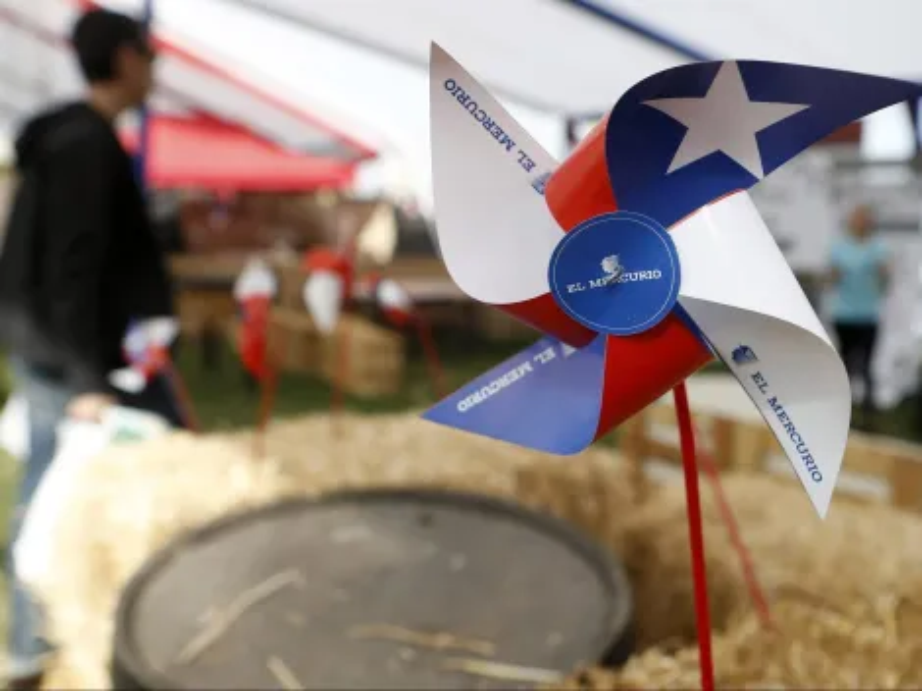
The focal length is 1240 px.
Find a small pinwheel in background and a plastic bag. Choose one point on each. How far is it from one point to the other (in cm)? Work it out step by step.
Small pinwheel in background: pixel (257, 336), depth ≈ 239.6 cm
Plastic bag: pixel (63, 483), depth ≈ 225.1 cm
Difference in the image plane ≈ 42.3 cm
Depth difference = 239.6 - 225.1 = 14.5 cm
Straight-line distance = sqrt(difference in the image plane^2 + depth difference^2) = sqrt(42.3^2 + 14.5^2) = 44.7 cm
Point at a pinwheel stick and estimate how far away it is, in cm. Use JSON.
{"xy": [738, 542], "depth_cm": 173.9}
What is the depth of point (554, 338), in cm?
142.8
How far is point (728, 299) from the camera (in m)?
1.29
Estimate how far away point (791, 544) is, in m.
2.07
